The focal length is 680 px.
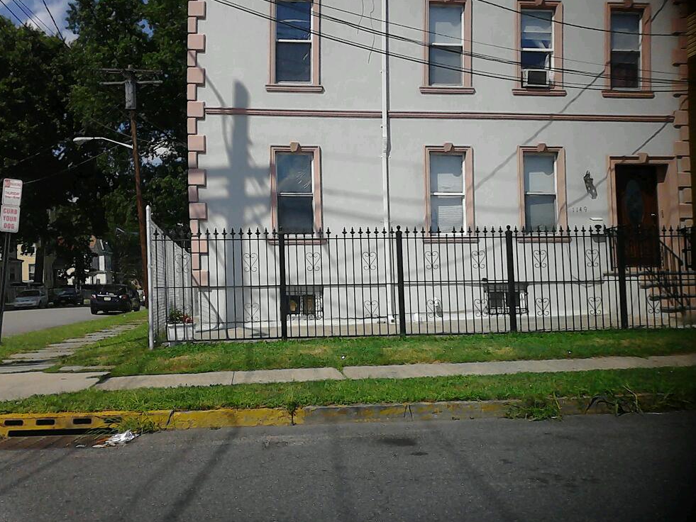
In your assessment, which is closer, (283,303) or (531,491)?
(531,491)

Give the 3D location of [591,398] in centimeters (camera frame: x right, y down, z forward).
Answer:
(271, 154, 759)

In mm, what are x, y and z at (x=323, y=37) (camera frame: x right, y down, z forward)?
(-520, -4816, 14653)

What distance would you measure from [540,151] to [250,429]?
10.5 m

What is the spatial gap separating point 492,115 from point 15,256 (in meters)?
56.8

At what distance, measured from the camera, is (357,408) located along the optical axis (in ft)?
24.0

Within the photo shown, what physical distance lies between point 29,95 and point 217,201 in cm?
2612

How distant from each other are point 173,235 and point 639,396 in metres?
9.88

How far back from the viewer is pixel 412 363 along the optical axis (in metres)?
10.2

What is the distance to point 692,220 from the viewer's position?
1537 centimetres

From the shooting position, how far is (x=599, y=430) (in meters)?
6.81

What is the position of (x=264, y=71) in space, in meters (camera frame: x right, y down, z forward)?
(-1.76, -4.04, 14.44)

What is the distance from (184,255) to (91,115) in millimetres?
17091

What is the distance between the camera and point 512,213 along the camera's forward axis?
15.0 metres

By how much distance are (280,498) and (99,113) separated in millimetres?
27598

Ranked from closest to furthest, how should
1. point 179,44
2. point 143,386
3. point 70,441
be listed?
point 70,441
point 143,386
point 179,44

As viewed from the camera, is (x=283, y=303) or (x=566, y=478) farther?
(x=283, y=303)

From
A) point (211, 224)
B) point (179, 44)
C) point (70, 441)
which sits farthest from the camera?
point (179, 44)

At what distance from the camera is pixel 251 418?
23.8 feet

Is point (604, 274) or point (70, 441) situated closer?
point (70, 441)

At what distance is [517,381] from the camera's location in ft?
27.6

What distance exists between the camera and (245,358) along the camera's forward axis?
1044cm

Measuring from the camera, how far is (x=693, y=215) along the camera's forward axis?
1542 cm
